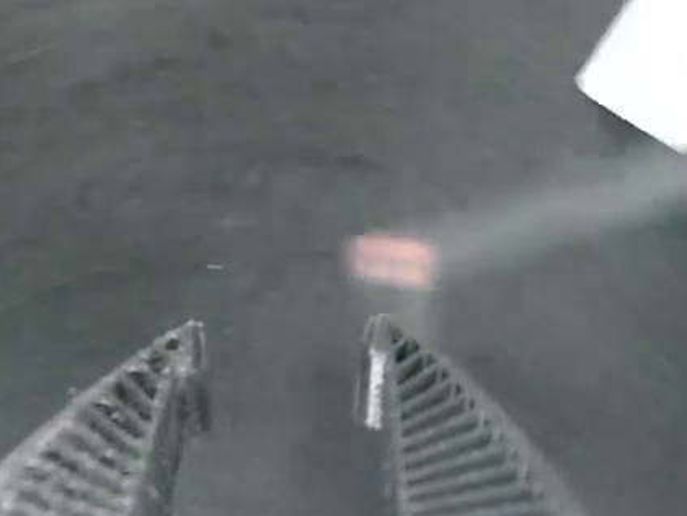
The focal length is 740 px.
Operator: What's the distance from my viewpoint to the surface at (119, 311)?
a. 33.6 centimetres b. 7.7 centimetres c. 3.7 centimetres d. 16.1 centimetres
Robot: d. 16.1 centimetres
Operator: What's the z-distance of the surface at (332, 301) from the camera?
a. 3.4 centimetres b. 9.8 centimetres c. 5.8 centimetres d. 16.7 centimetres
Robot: d. 16.7 centimetres
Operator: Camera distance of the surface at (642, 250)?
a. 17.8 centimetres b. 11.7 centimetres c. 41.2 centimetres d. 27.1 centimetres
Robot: a. 17.8 centimetres
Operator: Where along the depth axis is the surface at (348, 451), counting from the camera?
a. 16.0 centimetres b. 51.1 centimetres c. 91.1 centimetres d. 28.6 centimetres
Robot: a. 16.0 centimetres
